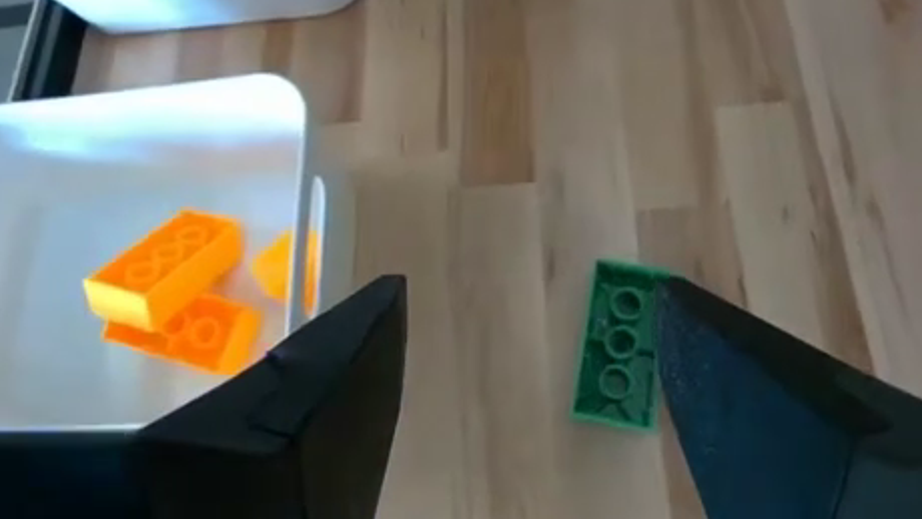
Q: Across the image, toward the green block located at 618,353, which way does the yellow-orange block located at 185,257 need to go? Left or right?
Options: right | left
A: right
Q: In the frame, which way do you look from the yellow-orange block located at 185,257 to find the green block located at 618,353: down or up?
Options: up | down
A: down
